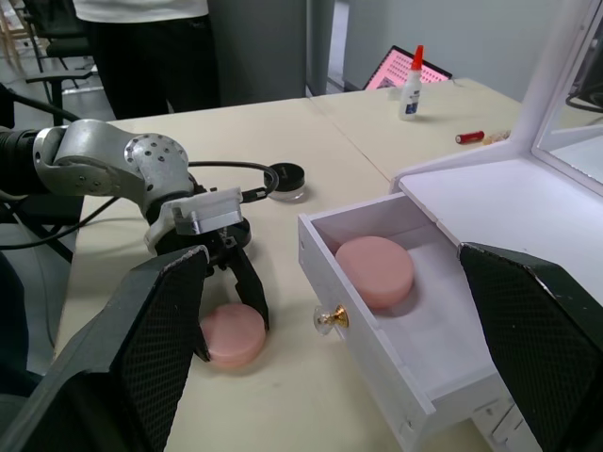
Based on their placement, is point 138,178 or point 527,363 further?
point 138,178

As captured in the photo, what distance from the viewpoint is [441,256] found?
0.28 m

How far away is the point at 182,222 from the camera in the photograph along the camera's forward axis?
10.79 inches

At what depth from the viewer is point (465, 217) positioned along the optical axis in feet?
0.84

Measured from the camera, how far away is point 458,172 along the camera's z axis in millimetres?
301

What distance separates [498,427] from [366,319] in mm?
135

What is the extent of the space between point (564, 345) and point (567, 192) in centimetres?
27.1

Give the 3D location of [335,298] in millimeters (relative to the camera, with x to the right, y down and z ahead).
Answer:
(21, 48, 230)

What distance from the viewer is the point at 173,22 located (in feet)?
2.97

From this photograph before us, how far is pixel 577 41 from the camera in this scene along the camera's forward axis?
0.27m

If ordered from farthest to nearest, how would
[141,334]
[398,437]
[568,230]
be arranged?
1. [568,230]
2. [398,437]
3. [141,334]

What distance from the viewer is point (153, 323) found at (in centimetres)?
6.9

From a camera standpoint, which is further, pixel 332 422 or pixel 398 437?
pixel 332 422

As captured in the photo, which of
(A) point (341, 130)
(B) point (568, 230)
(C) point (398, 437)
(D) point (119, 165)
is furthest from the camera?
(A) point (341, 130)

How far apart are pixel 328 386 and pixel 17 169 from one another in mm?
315

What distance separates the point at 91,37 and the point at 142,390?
1.09 m

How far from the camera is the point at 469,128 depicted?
67.1cm

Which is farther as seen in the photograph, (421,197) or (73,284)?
(73,284)

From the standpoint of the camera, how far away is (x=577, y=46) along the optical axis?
267 mm

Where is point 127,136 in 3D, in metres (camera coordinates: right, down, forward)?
(-0.158, -0.075, 0.337)

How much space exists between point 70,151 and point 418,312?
0.978 feet

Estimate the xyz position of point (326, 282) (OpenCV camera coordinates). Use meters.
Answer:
(0.015, 0.041, 0.240)

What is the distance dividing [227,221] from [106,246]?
0.20 meters
